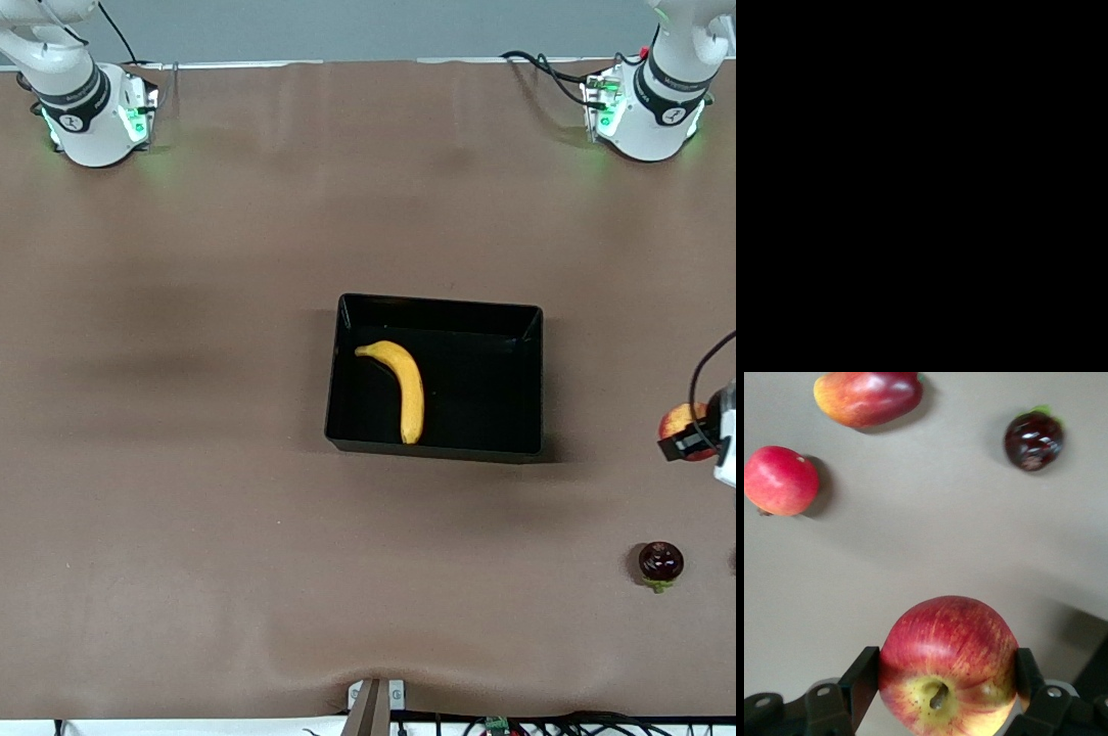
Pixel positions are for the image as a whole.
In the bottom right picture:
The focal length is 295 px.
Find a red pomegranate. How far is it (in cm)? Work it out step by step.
Position in the image: (779, 480)
Opposite edges: (761, 509), (798, 454)
Apparent size = √((798 − 761)² + (509 − 454)²) = 66 px
Physical size ≈ 7.7 cm
Depth = focal length × physical size ÷ apparent size = 295 × 7.7 ÷ 66 = 34.4 cm
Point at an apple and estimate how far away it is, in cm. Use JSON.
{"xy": [948, 664], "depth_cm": 12.5}
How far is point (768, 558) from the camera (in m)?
0.420
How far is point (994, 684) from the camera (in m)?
0.126
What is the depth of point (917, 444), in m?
0.355
